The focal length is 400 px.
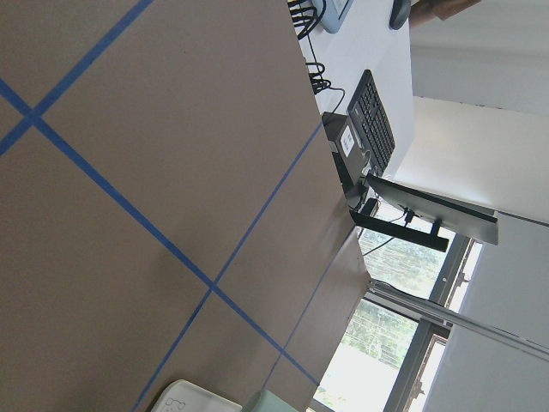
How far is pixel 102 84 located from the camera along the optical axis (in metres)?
0.419

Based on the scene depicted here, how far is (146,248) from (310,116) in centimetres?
40.8

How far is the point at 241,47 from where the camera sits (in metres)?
0.563

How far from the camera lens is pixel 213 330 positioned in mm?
701

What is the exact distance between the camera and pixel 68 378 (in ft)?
1.597

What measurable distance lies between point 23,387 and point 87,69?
355 mm

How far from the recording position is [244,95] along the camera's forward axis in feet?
1.950

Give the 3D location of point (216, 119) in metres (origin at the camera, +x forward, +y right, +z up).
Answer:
(0.564, -0.082, 0.125)

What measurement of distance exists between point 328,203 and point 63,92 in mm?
636

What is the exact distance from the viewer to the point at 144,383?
602 mm

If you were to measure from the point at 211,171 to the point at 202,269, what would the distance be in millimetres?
160

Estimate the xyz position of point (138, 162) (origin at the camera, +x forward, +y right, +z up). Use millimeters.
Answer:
(480, -164, 54)

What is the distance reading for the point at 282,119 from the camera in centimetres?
69.2

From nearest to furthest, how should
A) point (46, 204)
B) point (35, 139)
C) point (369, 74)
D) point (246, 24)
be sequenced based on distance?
point (35, 139), point (46, 204), point (246, 24), point (369, 74)

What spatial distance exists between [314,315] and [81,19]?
2.702ft

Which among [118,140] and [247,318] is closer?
[118,140]

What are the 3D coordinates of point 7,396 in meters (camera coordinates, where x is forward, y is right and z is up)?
(0.431, -0.292, -0.207)

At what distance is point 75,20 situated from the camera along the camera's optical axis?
37.9cm

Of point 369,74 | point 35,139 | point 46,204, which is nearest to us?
point 35,139

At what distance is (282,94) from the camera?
0.671 meters

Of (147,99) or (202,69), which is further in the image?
(202,69)

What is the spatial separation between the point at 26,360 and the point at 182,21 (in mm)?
425

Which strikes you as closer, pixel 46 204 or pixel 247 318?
pixel 46 204
